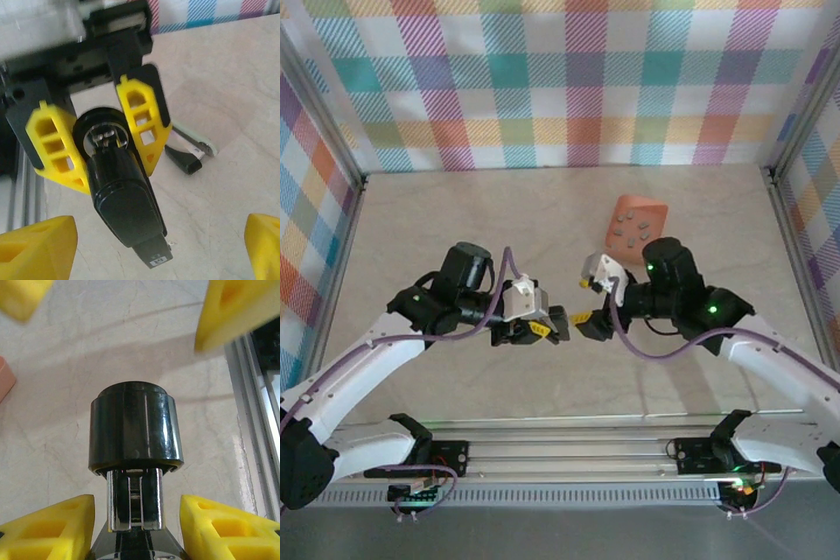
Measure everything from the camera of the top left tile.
Operator: hand lined up w/ the stapler at pixel (125,204) to within 0.7 centimeters?
Robot: No
Operator: Compute the distance along the gripper's forward axis from the finger tips to the stapler at pixel (125,204). Answer in centimeters. Tell me briefly.
Robot: I'd say 2.0 centimeters.
